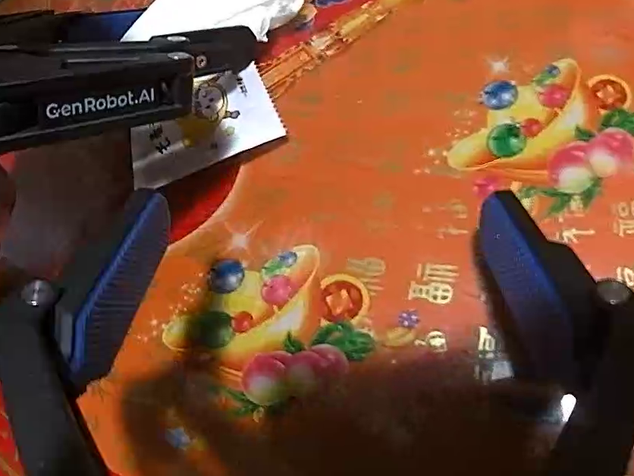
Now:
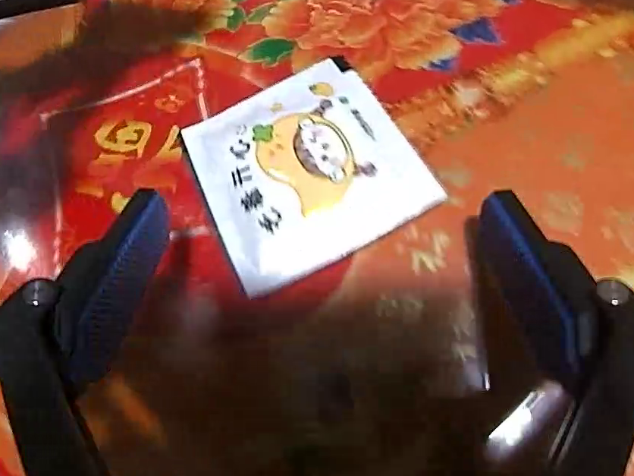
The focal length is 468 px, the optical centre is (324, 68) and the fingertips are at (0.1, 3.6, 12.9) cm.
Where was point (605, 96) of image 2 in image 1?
[439, 15]
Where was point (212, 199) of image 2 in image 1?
[134, 151]
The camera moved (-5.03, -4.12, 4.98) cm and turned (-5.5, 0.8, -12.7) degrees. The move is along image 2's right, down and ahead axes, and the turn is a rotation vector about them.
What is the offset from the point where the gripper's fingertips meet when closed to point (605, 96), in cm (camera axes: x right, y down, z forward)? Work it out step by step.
In image 1: (439, 15)
Lens distortion: too large to triangulate
Estimated depth: about 14.9 cm
Right of the camera: about 10.3 cm
Down from the camera: about 1.0 cm
From the fingertips = (right, down, depth) - fingertips = (10.3, 1.0, 14.9) - (0.1, 3.6, 12.9) = (10.2, -2.6, 2.0) cm
Is that point where the fingertips would close? no
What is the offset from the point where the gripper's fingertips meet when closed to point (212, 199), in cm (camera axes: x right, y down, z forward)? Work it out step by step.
In image 1: (134, 151)
Lens distortion: large, but it has little effect on this depth
Corrected for the turn = (134, 151) rotated by (5.5, -0.8, 12.7) degrees = (119, 62)
Shift in y = 62 - 199 = -137 px
Pixels from centre = 62 - 68 = -6 px
Depth = (focal length * move down - pixels from centre * move ahead) / shift = (468 * (-4.12) - (-6) * 4.98) / (-137) = (-1928.16 - (-29.88)) / (-137) = -1898.28 / (-137) = 13.9 cm
Right of the camera: about -3.5 cm
Down from the camera: about 4.1 cm
From the fingertips = (right, down, depth) - fingertips = (-3.5, 4.1, 13.9) - (0.1, 3.6, 12.9) = (-3.6, 0.5, 1.0) cm
Is that point where the fingertips would close? maybe
